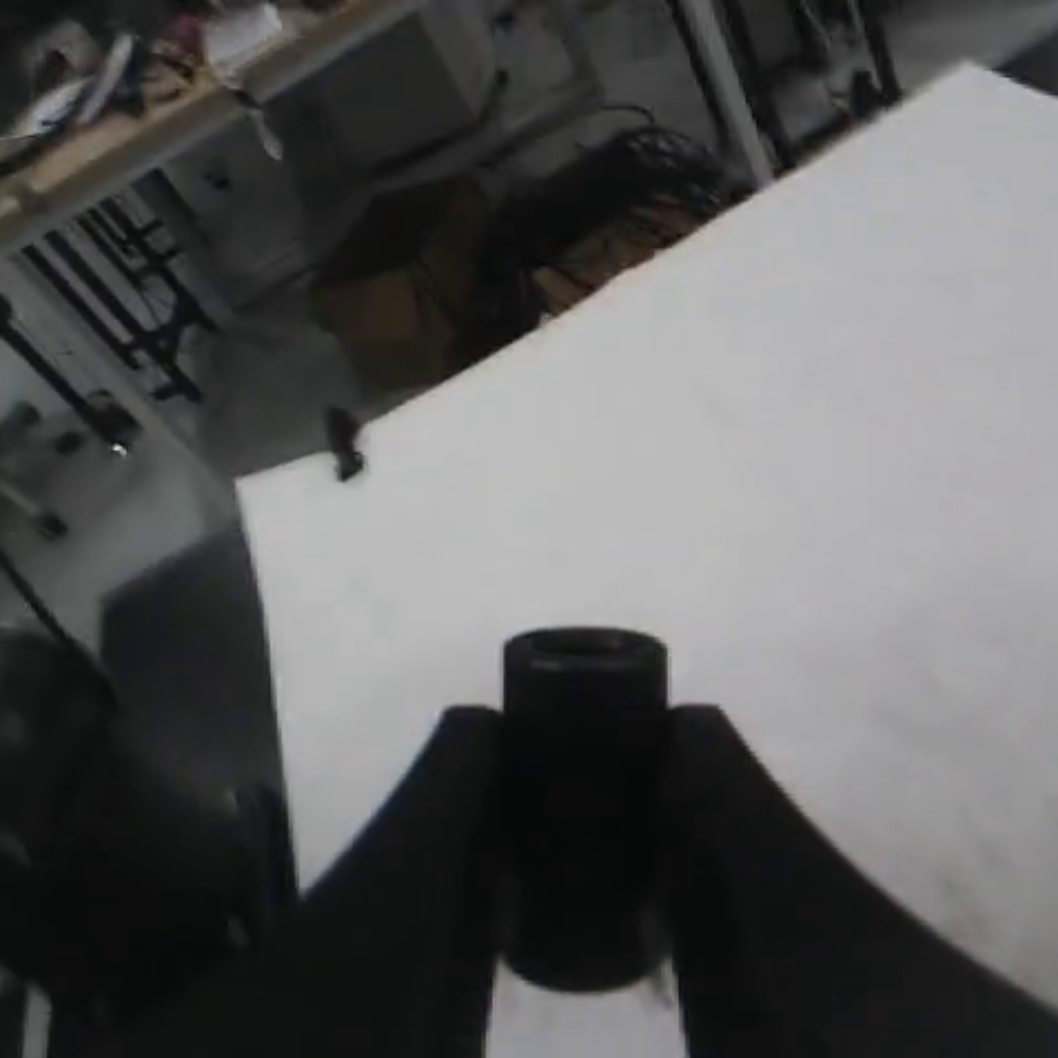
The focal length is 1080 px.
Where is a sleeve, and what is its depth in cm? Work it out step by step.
Pixel: (586, 819)
Opposite edges: (586, 628), (586, 992)
Apparent size = 992 − 628 = 364 px
True size ≈ 3.5 cm
Depth = focal length × true size / apparent size = 1080 × 3.5 / 364 = 10.4 cm
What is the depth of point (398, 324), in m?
2.101
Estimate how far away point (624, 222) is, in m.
2.074
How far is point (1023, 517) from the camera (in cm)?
47.5
